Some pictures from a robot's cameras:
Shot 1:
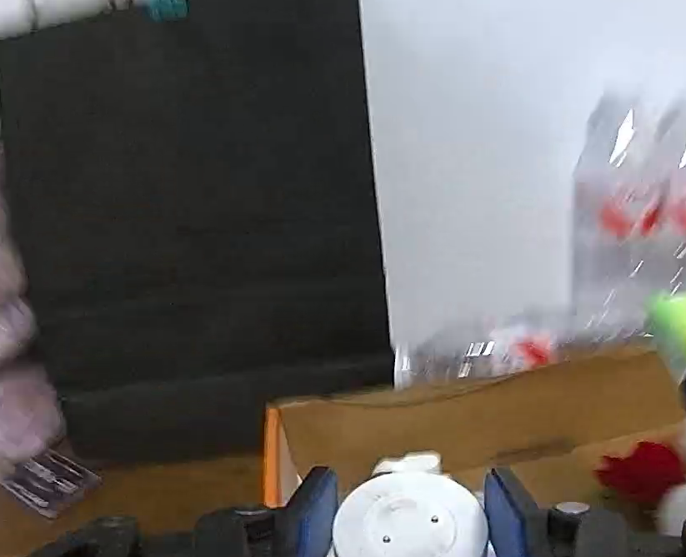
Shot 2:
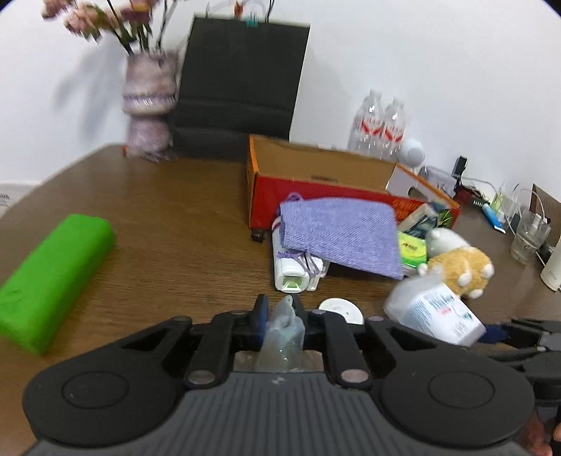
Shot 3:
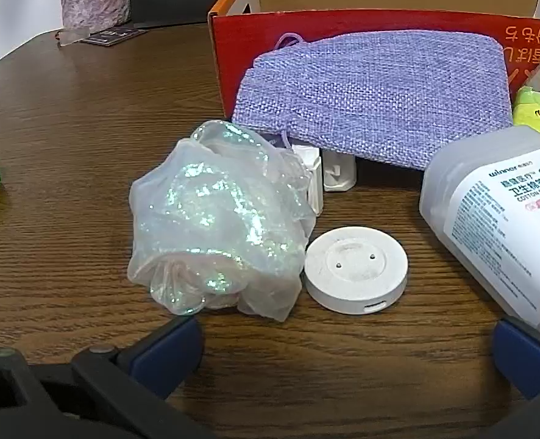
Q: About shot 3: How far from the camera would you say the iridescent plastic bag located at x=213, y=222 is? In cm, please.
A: 15.0 cm
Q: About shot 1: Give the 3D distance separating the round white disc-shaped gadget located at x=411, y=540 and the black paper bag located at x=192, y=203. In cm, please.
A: 31.3 cm
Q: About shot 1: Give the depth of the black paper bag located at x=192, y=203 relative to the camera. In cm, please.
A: 39.3 cm
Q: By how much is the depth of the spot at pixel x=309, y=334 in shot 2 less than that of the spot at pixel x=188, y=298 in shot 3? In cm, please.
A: 6.4 cm
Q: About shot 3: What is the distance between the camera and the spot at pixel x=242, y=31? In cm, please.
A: 25.2 cm
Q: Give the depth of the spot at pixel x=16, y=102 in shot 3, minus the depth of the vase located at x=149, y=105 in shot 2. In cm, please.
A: -6.6 cm
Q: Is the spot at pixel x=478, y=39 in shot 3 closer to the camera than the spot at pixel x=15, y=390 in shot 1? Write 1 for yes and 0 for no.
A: 1
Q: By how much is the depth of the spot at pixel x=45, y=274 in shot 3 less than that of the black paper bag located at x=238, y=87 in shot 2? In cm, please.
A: 27.3 cm
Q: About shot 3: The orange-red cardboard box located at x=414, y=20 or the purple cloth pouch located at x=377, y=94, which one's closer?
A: the purple cloth pouch
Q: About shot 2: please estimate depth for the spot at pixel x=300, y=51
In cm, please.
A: 43.9 cm
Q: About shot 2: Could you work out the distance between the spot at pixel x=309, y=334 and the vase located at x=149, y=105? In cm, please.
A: 56.1 cm
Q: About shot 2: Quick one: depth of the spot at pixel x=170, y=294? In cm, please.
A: 20.7 cm
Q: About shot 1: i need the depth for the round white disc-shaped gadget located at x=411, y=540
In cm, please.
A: 11.8 cm
